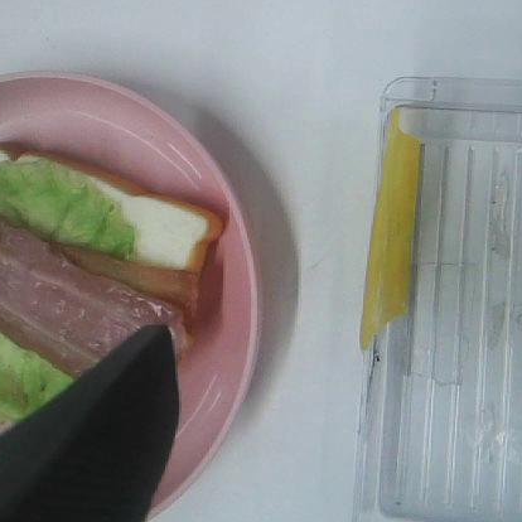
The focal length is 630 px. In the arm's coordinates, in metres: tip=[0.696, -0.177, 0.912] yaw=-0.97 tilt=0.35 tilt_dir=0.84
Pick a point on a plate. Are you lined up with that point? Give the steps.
Plate: pixel (92, 120)
Going straight down, the gripper lands at: (361, 282)
Error right in the picture ~ -0.131 m
Error up in the picture ~ 0.063 m
Picture right, in the arm's axes = (cos(yaw), sin(yaw)) = (cos(-0.97), sin(-0.97)) = (0.565, -0.825)
Picture up, in the arm's axes = (-sin(yaw), cos(yaw)) = (0.825, 0.565)
Move = error right * picture right + error up * picture up = -0.131 * (0.565, -0.825) + 0.063 * (0.825, 0.565) = (-0.022, 0.144) m
Target = tip + move = (0.696, -0.177) + (-0.022, 0.144) = (0.674, -0.033) m
Length of the move = sqrt((-0.022)**2 + 0.144**2) = 0.146 m
Lined up (within 0.02 m)? 0.146 >= 0.02, so no
